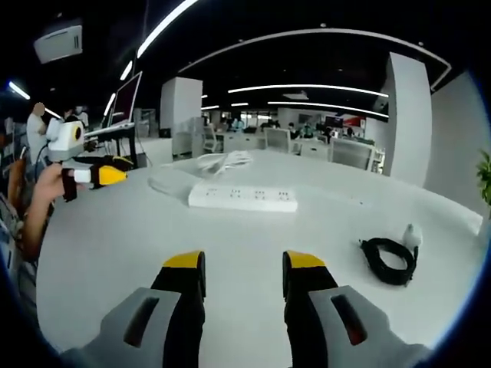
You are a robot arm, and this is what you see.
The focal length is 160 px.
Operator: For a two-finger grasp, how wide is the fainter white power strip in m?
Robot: 0.047 meters.
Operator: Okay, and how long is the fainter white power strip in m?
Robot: 0.198 meters.
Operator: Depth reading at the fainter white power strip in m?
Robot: 0.293 meters.
